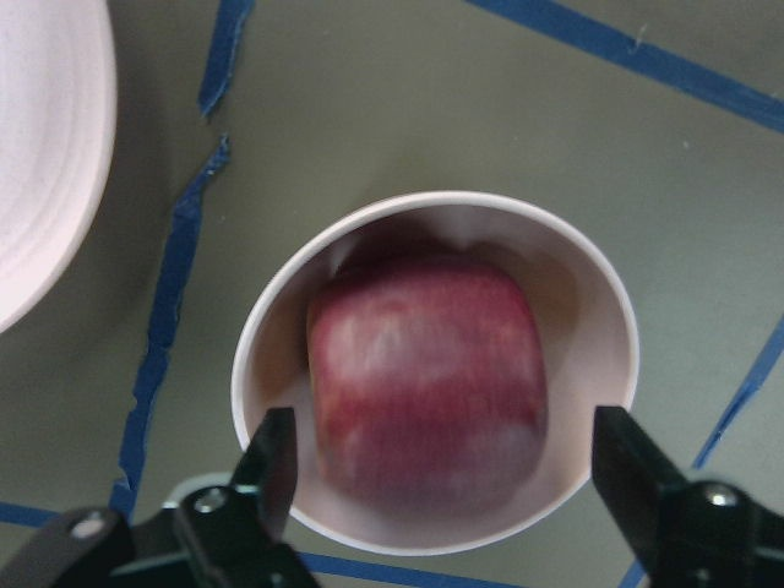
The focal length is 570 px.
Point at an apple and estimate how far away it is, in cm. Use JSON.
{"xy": [425, 361], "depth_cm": 15.3}
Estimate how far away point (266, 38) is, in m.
0.176
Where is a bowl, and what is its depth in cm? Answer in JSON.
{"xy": [578, 299], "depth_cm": 18.0}
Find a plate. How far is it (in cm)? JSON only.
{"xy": [58, 72], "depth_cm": 16.4}
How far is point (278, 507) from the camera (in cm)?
12.7
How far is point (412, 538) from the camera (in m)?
0.188
